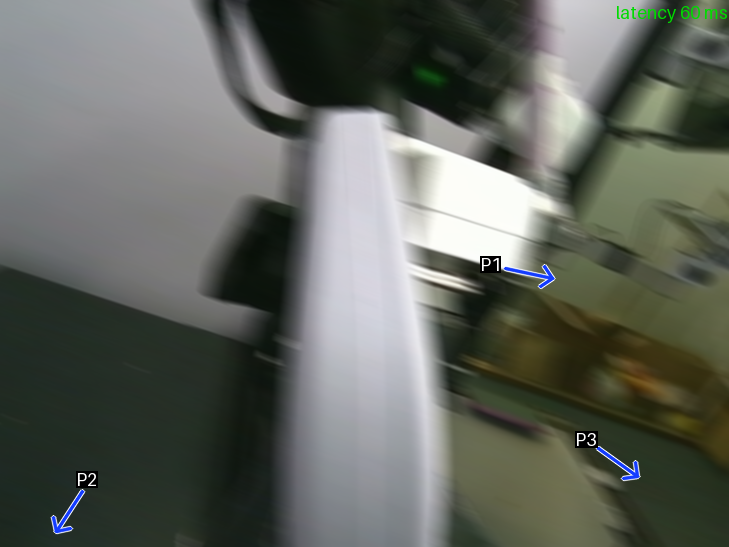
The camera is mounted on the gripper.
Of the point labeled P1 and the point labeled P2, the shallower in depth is the point labeled P2.
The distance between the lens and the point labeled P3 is 268.9 cm.
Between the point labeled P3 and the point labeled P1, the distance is 107.1 cm.
